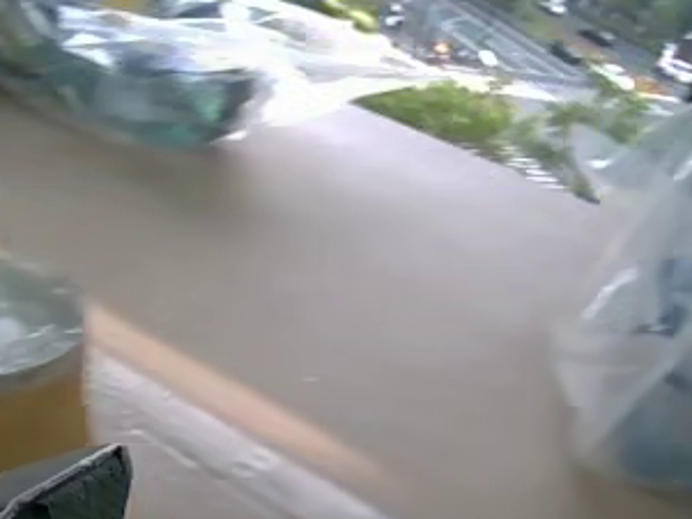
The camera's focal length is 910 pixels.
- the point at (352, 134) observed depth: 59.8 centimetres.
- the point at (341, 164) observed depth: 54.9 centimetres.
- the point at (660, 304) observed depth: 32.8 centimetres.
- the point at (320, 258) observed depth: 43.6 centimetres.
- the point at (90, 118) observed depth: 51.9 centimetres.
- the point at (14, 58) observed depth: 52.9 centimetres.
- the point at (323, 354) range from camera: 36.0 centimetres.
